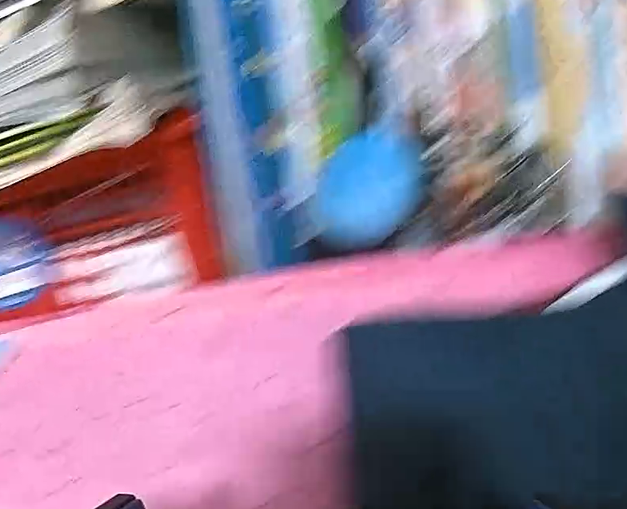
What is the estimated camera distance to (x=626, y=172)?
0.41 meters

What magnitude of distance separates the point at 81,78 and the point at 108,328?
173mm

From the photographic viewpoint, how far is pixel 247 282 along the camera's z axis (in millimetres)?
404

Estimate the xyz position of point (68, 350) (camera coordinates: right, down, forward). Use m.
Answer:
(-0.171, 0.061, 0.389)

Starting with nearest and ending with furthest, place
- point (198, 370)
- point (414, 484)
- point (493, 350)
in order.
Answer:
point (414, 484) < point (493, 350) < point (198, 370)

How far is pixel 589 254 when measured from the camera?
37.4 centimetres

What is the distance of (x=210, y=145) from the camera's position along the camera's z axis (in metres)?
0.39

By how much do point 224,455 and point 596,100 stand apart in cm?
36.6

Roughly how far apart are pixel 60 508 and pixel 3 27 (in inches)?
11.42

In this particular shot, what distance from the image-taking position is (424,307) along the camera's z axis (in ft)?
1.16

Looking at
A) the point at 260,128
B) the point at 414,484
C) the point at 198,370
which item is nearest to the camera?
the point at 414,484

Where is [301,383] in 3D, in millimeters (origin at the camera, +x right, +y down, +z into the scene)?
(-6, 66, 305)

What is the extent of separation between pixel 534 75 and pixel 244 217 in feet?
0.78

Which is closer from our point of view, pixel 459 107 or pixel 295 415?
pixel 295 415

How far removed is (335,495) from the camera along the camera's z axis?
8.98 inches

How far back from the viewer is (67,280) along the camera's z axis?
16.66 inches

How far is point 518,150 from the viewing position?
1.407 feet

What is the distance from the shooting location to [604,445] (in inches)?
7.61

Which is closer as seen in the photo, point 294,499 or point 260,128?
point 294,499

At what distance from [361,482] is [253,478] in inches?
2.04

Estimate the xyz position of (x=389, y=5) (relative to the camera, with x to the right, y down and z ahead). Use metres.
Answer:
(0.050, -0.173, 0.386)

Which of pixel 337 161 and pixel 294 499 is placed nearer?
pixel 294 499

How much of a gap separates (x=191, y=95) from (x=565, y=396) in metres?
0.28
